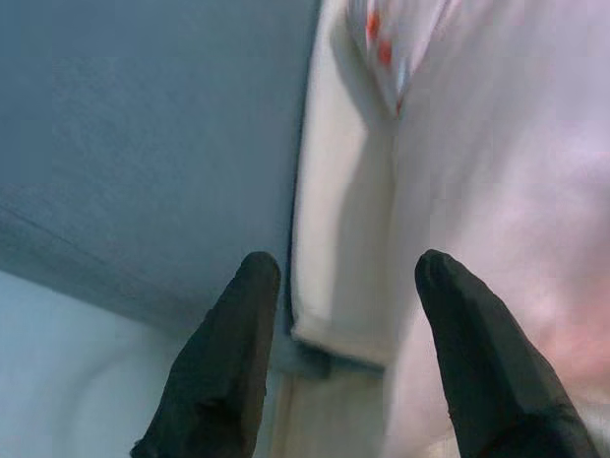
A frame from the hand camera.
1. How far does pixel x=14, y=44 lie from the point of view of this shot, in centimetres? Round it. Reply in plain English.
That's 20 cm.
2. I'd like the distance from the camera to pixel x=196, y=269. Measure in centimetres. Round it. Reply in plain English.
About 33 cm.
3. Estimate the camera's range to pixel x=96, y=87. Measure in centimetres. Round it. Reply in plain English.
The depth is 24 cm.
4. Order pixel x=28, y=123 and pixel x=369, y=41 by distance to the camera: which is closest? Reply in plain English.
Looks like pixel x=28, y=123.
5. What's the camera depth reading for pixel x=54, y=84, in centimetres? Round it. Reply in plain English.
It's roughly 22 cm from the lens.
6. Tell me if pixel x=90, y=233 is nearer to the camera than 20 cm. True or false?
false
